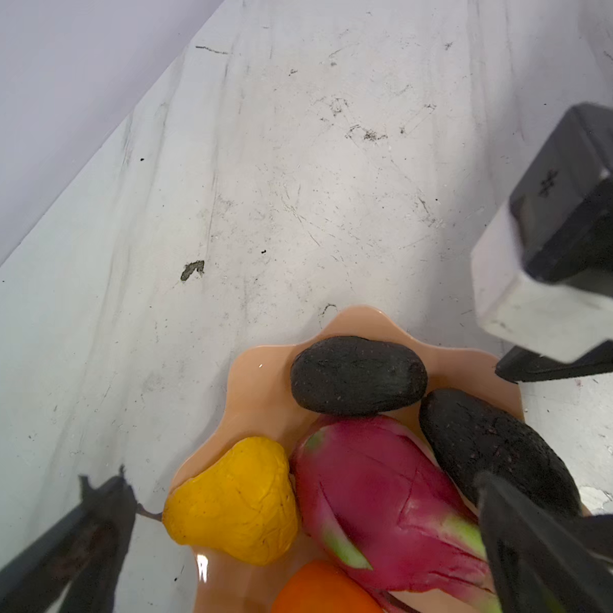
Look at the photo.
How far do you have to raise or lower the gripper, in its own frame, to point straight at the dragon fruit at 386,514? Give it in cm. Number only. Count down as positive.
8.8

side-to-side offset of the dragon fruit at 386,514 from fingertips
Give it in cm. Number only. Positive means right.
4.3

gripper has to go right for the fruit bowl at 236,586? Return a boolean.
false

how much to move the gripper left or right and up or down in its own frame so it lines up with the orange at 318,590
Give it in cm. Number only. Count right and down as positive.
(0.7, 13.2)

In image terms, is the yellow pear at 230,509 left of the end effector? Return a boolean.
true

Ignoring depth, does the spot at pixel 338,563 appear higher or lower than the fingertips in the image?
lower

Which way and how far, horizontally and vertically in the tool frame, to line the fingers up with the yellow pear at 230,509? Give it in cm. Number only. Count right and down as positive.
(-4.6, 10.9)

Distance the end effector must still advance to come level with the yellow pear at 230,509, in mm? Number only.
72

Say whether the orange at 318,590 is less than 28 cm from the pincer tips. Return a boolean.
true

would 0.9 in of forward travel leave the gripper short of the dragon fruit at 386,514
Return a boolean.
true

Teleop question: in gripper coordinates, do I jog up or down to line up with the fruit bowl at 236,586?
down

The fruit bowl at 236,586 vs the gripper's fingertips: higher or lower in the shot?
lower

